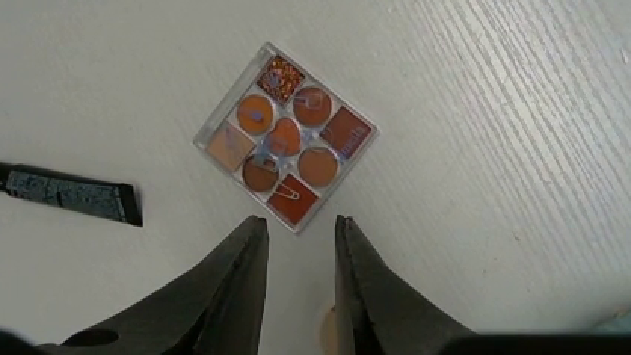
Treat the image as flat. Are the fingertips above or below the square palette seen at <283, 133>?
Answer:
Below
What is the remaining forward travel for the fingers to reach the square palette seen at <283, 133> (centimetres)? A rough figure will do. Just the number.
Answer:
12
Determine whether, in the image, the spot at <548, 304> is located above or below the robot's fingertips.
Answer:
Below
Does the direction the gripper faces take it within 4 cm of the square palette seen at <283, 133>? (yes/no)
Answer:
No
